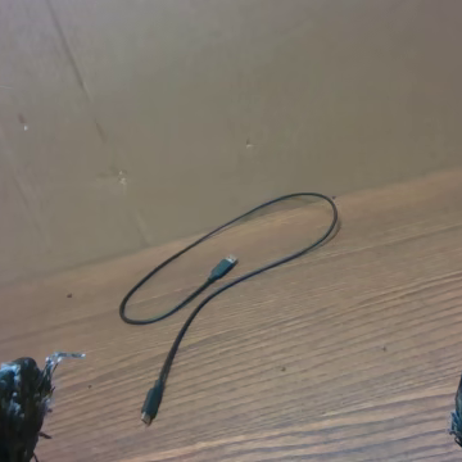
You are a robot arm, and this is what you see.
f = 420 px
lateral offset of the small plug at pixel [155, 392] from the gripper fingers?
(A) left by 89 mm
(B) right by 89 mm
A
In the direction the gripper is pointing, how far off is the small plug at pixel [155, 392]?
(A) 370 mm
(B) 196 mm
B
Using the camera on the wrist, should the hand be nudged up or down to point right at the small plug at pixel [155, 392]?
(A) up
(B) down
B
